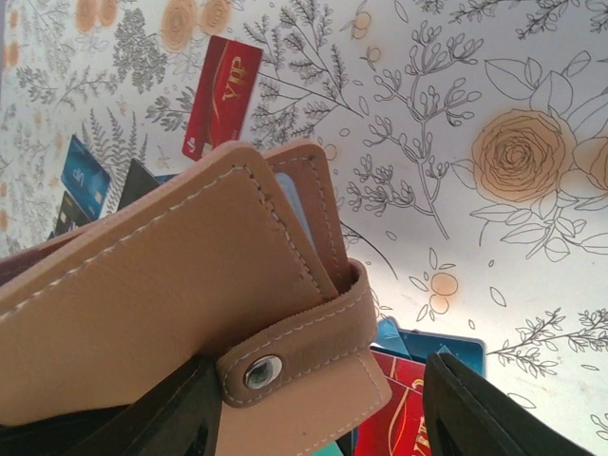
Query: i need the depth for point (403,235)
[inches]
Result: It's roughly 8.0 inches from the lens.
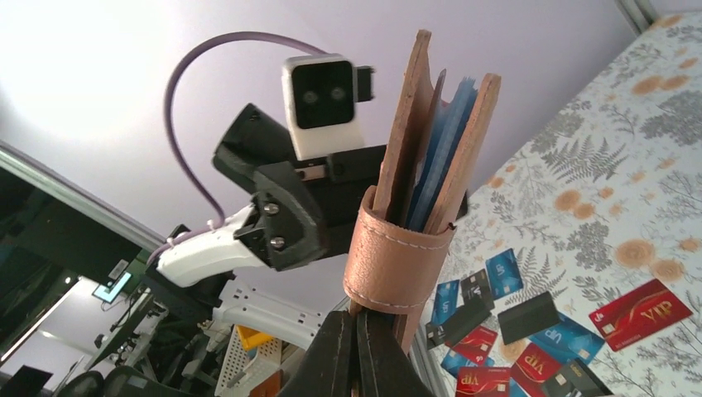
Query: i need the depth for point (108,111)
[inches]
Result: It's roughly 26.8 inches from the lens.
